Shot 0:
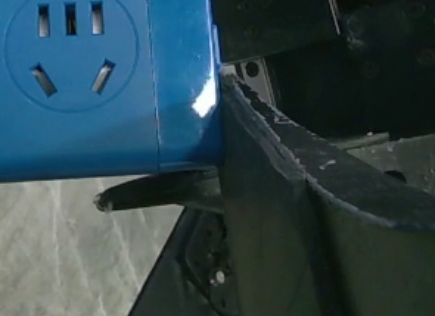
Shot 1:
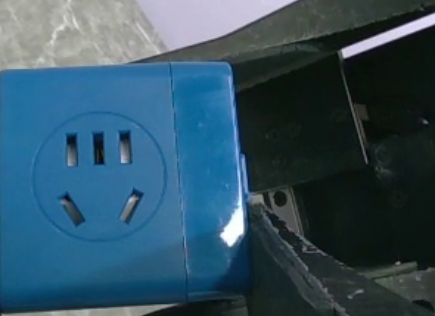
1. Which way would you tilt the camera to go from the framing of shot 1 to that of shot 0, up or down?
down
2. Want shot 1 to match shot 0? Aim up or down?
down
